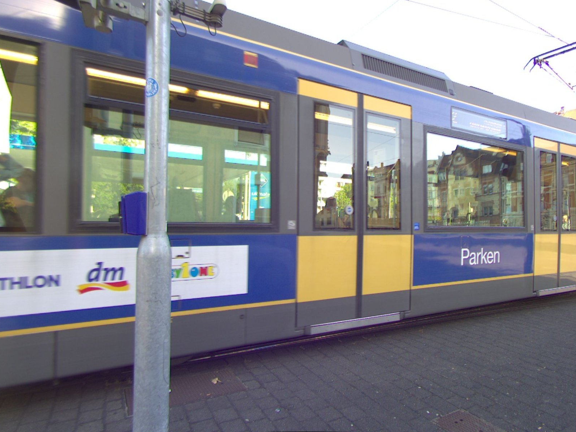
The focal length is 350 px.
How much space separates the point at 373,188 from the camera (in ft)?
12.9

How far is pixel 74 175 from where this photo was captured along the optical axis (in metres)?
2.63

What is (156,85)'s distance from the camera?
5.48 ft

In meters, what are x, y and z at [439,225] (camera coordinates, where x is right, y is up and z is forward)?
(1.88, -0.11, 4.31)

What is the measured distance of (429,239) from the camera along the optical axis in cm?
426

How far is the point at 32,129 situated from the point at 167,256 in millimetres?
3130

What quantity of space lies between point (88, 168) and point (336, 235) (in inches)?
87.8

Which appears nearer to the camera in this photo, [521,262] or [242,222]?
[242,222]

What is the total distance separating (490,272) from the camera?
15.9 feet

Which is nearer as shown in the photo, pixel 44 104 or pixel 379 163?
pixel 379 163

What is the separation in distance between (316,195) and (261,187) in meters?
0.66

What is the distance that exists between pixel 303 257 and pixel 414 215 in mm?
1660

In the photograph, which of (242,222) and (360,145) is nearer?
(242,222)

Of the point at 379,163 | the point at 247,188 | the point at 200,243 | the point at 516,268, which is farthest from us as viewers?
the point at 516,268

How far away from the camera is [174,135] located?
3048mm

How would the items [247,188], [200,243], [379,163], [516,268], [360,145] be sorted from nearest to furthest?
1. [200,243]
2. [247,188]
3. [379,163]
4. [360,145]
5. [516,268]

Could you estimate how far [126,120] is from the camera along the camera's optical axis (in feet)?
5.60

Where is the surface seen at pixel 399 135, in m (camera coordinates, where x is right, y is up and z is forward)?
(1.28, 0.89, 4.01)

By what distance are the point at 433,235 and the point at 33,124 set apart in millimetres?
5139

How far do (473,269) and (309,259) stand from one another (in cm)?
266

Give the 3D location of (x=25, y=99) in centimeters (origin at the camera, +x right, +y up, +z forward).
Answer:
(-306, 131, 434)

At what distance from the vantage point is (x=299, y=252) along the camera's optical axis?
3.44 meters

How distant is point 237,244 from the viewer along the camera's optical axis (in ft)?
10.3
